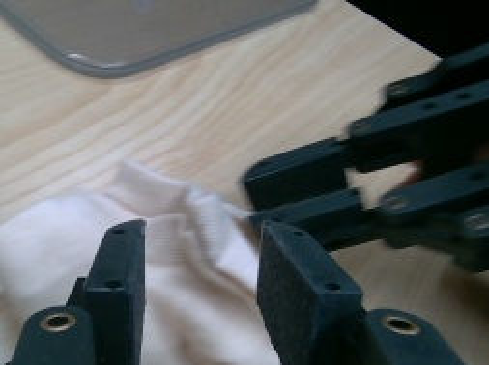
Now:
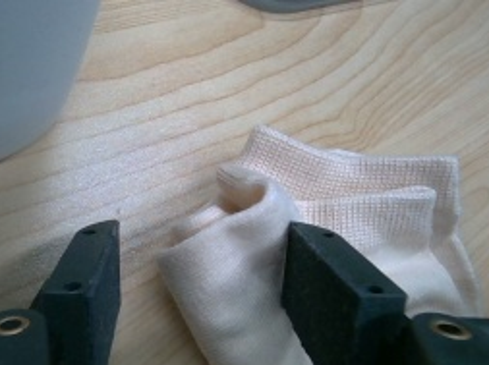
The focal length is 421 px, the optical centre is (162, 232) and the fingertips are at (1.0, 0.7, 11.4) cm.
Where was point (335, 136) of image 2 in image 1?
[178, 161]
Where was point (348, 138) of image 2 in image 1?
[191, 160]
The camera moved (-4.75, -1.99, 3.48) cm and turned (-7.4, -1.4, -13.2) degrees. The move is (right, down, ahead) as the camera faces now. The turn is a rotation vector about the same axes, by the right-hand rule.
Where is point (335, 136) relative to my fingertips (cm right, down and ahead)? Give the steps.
Same point in image 1: (178, 161)
Lens distortion: small
With the camera's turn undone = (178, 161) rotated by (7.4, 1.4, 13.2) degrees = (212, 111)
Parallax in x = 212 - 335 = -123 px
Pixels from centre = 212 - 162 = 50 px
Depth = (focal length · move right - pixels from centre · move ahead) / parallax = (421 · (-4.75) - 50 · 3.48) / (-123) = (-1999.75 - 174) / (-123) = -2173.75 / (-123) = 17.7 cm
Right of the camera = (x - centre x) · depth / focal length = (335 - 162) · 17.7 / 421 = 7.3 cm
Down from the camera = (y - centre y) · depth / focal length = (136 - 232) · 17.7 / 421 = -4.0 cm
From the fingertips = (right, down, depth) - fingertips = (7.3, -4.0, 17.7) - (1.0, 0.7, 11.4) = (6.3, -4.7, 6.3) cm
If I closed now, would that point be between the fingertips? no
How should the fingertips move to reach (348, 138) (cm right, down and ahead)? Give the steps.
Same point in image 1: (191, 160)
Lens distortion: small
With the camera's turn undone = (191, 160) rotated by (7.4, 1.4, 13.2) degrees = (225, 113)
Parallax in x = 225 - 348 = -123 px
Pixels from centre = 225 - 162 = 63 px
Depth = (focal length · move right - pixels from centre · move ahead) / parallax = (421 · (-4.75) - 63 · 3.48) / (-123) = (-1999.75 - 219.24) / (-123) = -2218.99 / (-123) = 18.0 cm
Right of the camera = (x - centre x) · depth / focal length = (348 - 162) · 18.0 / 421 = 8.0 cm
Down from the camera = (y - centre y) · depth / focal length = (138 - 232) · 18.0 / 421 = -4.0 cm
From the fingertips = (right, down, depth) - fingertips = (8.0, -4.0, 18.0) - (1.0, 0.7, 11.4) = (7.0, -4.7, 6.6) cm
If I closed now, would that point be between the fingertips? no
